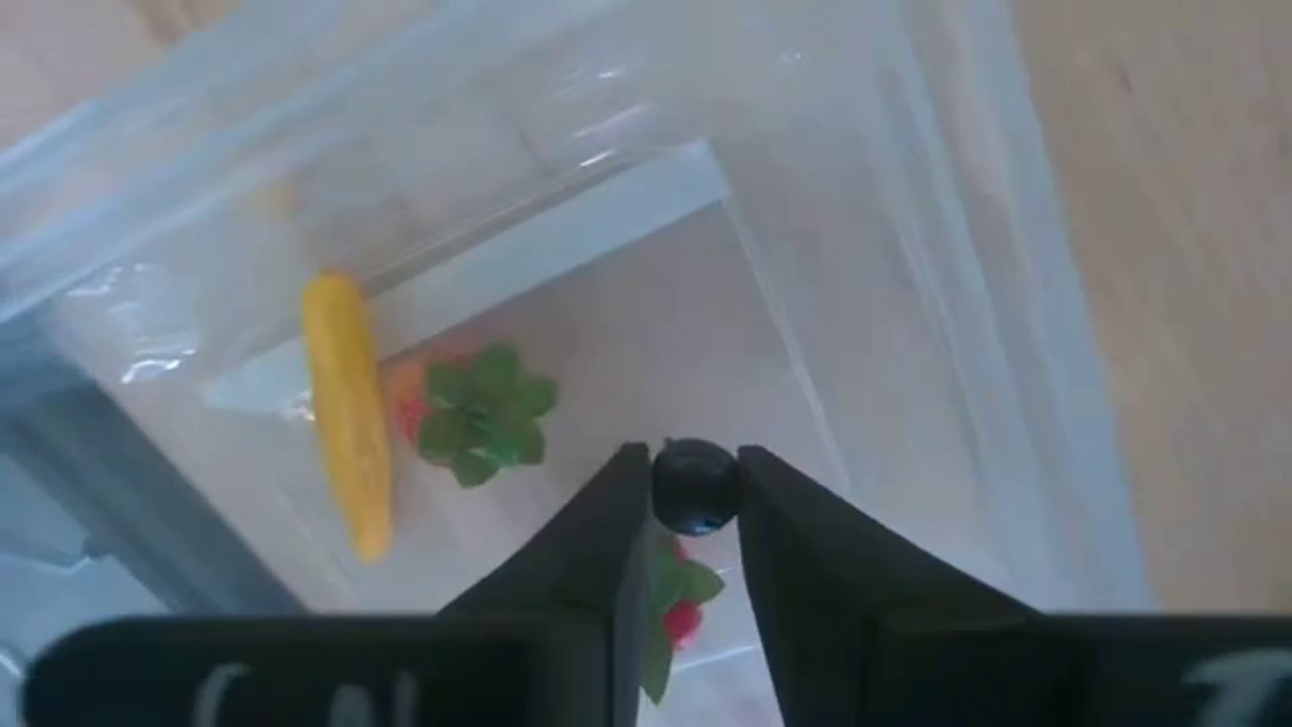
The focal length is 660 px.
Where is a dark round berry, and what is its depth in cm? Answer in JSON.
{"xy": [697, 485], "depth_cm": 10.1}
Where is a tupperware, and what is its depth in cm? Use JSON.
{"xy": [848, 243], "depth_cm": 12.8}
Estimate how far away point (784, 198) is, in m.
0.126
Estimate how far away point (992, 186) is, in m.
0.122
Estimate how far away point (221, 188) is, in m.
0.136
